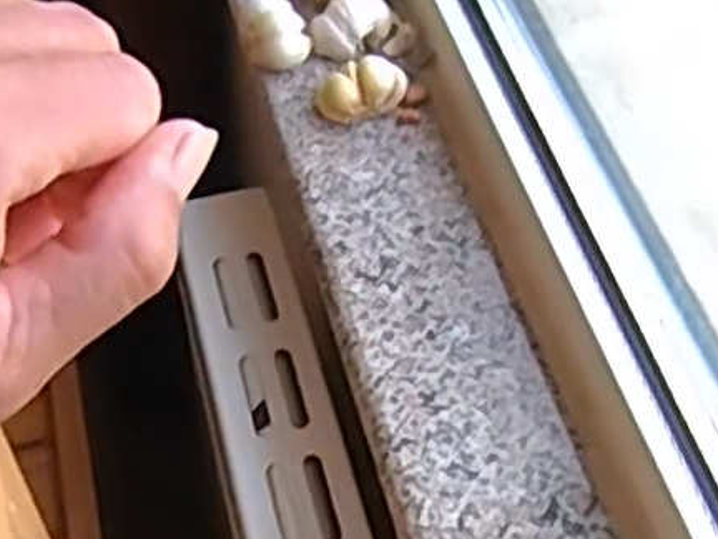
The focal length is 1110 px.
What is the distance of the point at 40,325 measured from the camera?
19.8 cm

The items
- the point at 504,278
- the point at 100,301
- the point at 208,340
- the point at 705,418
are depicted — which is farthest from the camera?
the point at 208,340

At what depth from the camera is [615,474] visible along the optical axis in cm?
50.0

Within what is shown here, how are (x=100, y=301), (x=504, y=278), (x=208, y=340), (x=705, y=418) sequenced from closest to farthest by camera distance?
1. (x=100, y=301)
2. (x=705, y=418)
3. (x=504, y=278)
4. (x=208, y=340)

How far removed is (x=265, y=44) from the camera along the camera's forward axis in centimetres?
61.0

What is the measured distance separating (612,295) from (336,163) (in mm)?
163

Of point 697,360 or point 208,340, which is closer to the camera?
point 697,360

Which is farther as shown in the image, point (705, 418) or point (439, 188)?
point (439, 188)

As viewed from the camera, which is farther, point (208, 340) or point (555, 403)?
point (208, 340)

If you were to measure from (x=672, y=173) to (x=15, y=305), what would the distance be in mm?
467

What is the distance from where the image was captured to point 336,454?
0.590 m

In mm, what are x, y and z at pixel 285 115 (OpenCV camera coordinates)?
(-41, -85, 605)

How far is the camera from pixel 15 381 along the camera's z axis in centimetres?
19.8

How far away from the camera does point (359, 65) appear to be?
59.4cm

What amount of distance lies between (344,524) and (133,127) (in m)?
0.400

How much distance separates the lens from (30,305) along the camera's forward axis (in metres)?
0.197

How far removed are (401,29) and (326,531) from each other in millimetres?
280

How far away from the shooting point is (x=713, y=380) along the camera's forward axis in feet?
1.607

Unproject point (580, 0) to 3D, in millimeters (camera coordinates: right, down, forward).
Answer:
(134, -162, 659)

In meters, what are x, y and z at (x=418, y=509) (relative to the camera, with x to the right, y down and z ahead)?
(0.025, 0.102, 0.488)

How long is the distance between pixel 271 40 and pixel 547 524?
0.295m

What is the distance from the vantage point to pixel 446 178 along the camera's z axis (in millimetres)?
589

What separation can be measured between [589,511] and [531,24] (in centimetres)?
27.0
